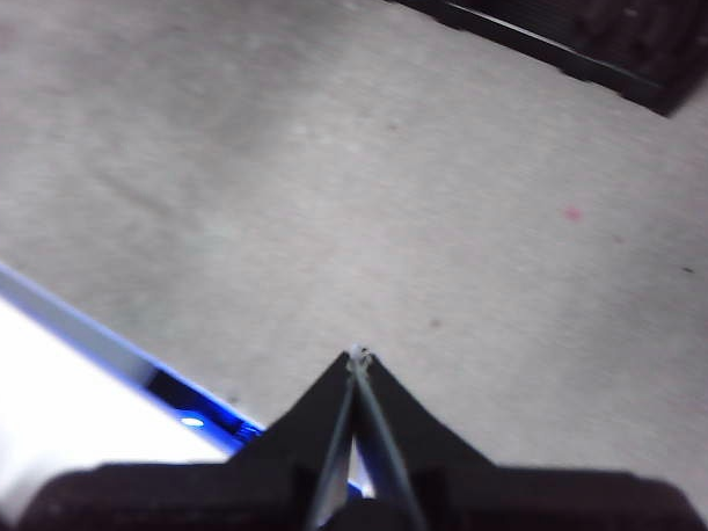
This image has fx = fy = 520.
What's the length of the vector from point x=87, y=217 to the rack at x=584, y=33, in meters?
0.429 m

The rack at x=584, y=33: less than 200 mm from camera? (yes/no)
no

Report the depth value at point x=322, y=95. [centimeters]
44.2 cm

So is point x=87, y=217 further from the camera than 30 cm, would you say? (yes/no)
yes

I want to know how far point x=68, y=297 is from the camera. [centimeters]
42.7 cm

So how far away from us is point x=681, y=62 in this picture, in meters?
0.369 m

